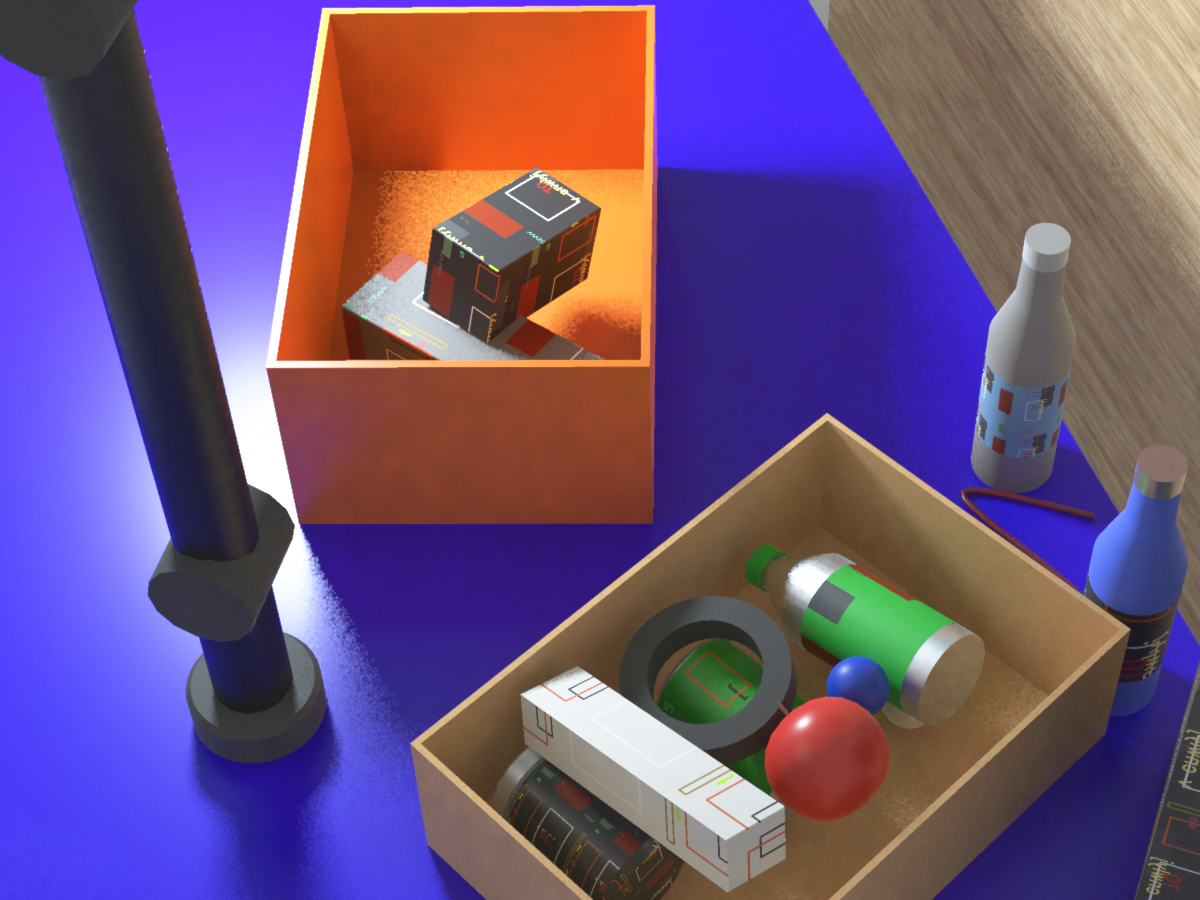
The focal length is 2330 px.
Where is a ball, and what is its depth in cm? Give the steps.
Pixel: (860, 683)
Edges: (832, 670), (888, 694)
Size in pixels = √((888 − 832)² + (694 − 670)²) = 61 px
Physical size ≈ 3.8 cm
Depth = focal length × physical size / size in pixels = 2330 × 3.8 / 61 = 145.1 cm
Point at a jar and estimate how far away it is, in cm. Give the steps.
Pixel: (582, 833)
Edges: (558, 868), (605, 804)
Size in pixels = √((605 − 558)² + (868 − 804)²) = 79 px
Physical size ≈ 4.9 cm
Depth = focal length × physical size / size in pixels = 2330 × 4.9 / 79 = 144.5 cm
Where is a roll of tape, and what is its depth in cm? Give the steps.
Pixel: (714, 624)
Edges: (646, 622), (785, 716)
Size in pixels = √((785 − 646)² + (716 − 622)²) = 168 px
Physical size ≈ 11.4 cm
Depth = focal length × physical size / size in pixels = 2330 × 11.4 / 168 = 158.1 cm
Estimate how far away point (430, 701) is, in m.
1.602
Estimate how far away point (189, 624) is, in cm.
147.0
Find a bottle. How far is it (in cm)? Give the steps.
Pixel: (1026, 370)
Edges: (986, 350), (1070, 365)
Size in pixels = √((1070 − 986)² + (365 − 350)²) = 85 px
Physical size ≈ 5.8 cm
Depth = focal length × physical size / size in pixels = 2330 × 5.8 / 85 = 159.0 cm
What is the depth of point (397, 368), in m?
1.575
